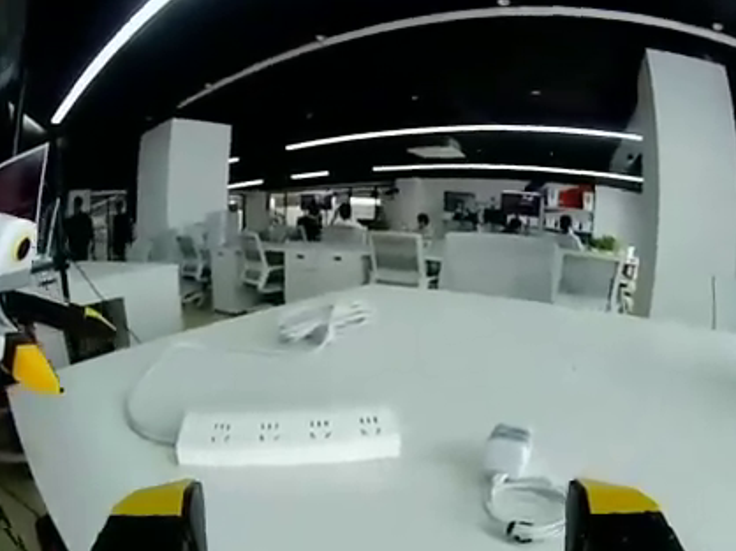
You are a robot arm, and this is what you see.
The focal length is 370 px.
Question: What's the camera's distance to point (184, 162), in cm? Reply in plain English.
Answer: The camera is separated from point (184, 162) by 431.5 cm.

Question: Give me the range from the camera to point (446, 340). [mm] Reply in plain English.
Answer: The z-distance from the camera to point (446, 340) is 671 mm.

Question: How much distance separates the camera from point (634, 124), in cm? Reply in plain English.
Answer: The camera sees point (634, 124) at a depth of 336.7 cm.

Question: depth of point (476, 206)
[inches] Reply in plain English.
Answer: Along the camera's viewing axis, point (476, 206) is 188.5 in out.

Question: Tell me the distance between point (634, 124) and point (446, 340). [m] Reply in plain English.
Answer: The real-world distance between point (634, 124) and point (446, 340) is approximately 4.520 m.

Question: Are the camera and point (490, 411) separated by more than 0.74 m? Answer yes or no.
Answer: No.

